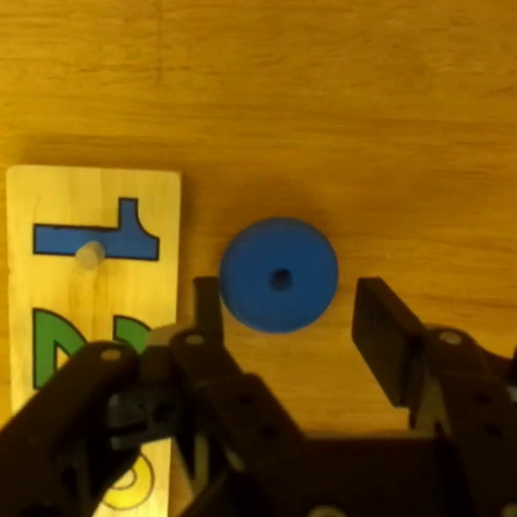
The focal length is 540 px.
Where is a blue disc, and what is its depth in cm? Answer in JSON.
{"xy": [278, 256], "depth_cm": 16.7}
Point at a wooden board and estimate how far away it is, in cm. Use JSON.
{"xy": [62, 286], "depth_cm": 17.7}
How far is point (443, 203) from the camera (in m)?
0.17
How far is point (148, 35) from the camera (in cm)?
16.6
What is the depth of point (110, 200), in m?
0.17
